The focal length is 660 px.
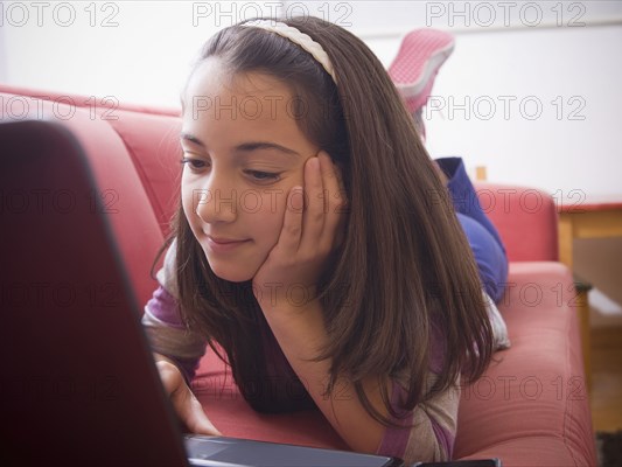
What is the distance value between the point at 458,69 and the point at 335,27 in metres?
1.82

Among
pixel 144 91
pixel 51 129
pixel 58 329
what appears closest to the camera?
pixel 51 129

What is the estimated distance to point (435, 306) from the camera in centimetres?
68

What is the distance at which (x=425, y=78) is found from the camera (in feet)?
5.09

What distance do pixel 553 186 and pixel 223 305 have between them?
1877 mm

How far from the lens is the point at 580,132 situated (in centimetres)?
234

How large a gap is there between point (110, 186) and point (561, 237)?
1.33 meters

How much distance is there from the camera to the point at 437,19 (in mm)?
2444

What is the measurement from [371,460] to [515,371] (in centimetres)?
49

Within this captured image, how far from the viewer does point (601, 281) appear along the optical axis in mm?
2344

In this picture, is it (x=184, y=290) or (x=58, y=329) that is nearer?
(x=58, y=329)

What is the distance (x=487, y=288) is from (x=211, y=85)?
0.65 meters

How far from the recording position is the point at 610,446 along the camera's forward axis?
54.6 inches

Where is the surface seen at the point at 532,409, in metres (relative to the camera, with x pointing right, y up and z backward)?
(0.23, -0.18, -0.70)

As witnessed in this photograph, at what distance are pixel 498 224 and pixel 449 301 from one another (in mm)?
1031

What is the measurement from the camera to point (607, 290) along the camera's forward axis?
235cm

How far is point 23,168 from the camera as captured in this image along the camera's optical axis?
210 mm

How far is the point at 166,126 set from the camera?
1.28m

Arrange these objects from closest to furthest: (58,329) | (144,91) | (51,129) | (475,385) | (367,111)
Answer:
1. (51,129)
2. (58,329)
3. (367,111)
4. (475,385)
5. (144,91)

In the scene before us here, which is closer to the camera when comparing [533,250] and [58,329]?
[58,329]

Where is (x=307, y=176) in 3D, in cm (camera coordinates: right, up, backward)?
(0, 5, -61)

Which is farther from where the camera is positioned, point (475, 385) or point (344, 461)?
point (475, 385)

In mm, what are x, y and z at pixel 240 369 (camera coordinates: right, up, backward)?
(-79, -154, -753)
